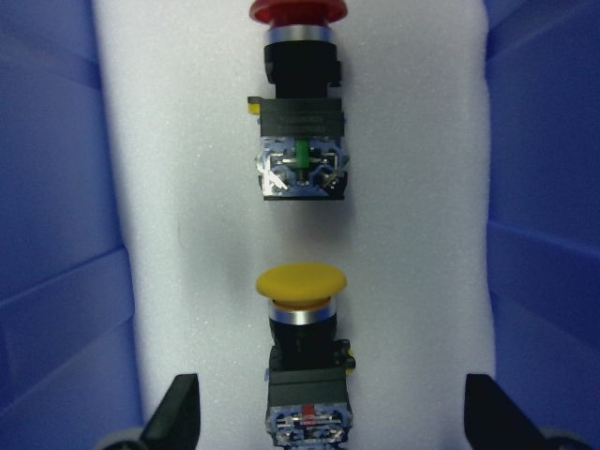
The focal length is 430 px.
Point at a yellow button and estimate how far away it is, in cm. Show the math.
Pixel: (305, 285)
Opposite edges: (256, 285), (345, 285)
Span in the image = 345 - 256 = 89 px
Real span ≈ 3.7 cm
Depth = focal length * real span / span in the image = 430 * 3.7 / 89 = 17.9 cm
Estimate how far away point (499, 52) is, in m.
0.180
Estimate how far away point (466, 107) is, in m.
0.195
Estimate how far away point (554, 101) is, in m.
0.147
